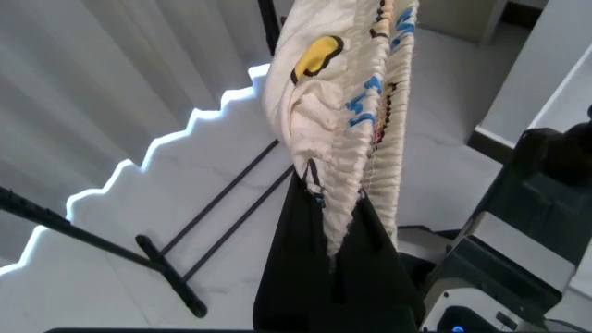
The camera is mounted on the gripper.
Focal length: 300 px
Point column 174, row 96 is how far from the camera?
About 1.33 m.
Point column 493, row 80 is how far from the camera?
About 1.25 m.
Point column 120, row 223 is how far from the camera?
About 1.18 m.
Point column 521, row 34 is how far from the camera?
About 1.35 m.
Point column 462, row 96 is how far from the camera?
About 1.25 m.
